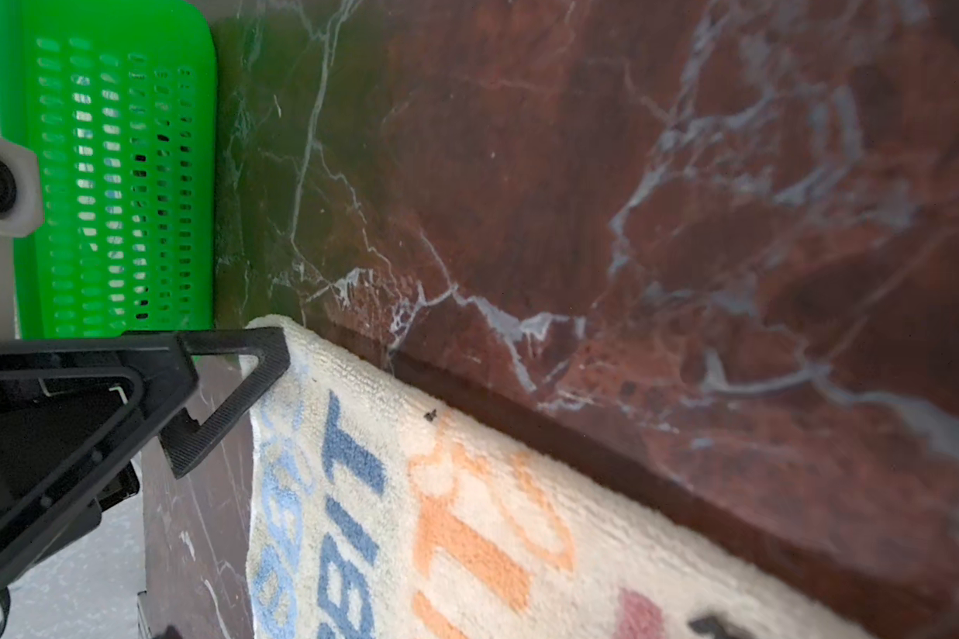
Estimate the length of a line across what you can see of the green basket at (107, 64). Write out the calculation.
Real size ≈ 10.1 cm
Opposite edges: (0, 118), (215, 100)
Apparent size = √((215 - 0)² + (118 - 100)²) = 216 px
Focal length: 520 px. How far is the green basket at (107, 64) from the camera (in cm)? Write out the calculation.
Distance = focal length · real size / apparent size = 520 · 10.1 / 216 = 24.3 cm
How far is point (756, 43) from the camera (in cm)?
8.5
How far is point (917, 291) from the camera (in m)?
0.072
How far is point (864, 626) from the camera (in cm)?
8.0
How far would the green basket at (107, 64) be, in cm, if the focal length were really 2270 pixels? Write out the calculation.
Distance = focal length · real size / apparent size = 2270 · 10.1 / 216 = 106.1 cm
